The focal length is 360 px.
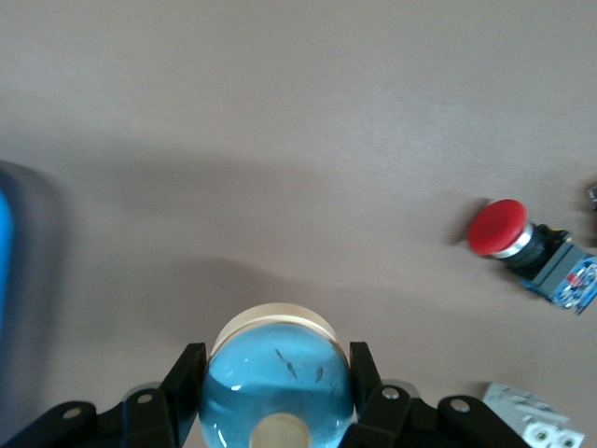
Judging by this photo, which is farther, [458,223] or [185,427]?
[458,223]

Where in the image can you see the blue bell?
(276,396)

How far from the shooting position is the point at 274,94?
0.220m

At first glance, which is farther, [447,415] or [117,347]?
[117,347]

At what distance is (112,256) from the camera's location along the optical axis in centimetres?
23.6

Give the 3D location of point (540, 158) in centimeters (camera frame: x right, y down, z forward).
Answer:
(15.4, -4.3, 23.0)

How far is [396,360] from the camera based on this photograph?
252 mm

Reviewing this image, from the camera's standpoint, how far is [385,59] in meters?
0.218

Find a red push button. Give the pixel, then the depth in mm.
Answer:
(500, 230), 209 mm

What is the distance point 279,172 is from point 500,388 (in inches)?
8.49

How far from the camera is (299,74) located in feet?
0.717

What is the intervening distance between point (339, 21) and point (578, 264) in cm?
20.3

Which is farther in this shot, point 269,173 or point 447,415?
point 269,173

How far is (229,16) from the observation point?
21.2 centimetres

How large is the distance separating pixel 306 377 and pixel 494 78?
209 mm

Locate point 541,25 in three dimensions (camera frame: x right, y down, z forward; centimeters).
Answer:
(14.6, -12.1, 21.6)

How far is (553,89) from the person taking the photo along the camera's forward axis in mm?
223

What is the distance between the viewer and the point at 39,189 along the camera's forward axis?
227 millimetres

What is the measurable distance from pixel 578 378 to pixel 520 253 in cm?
12.9
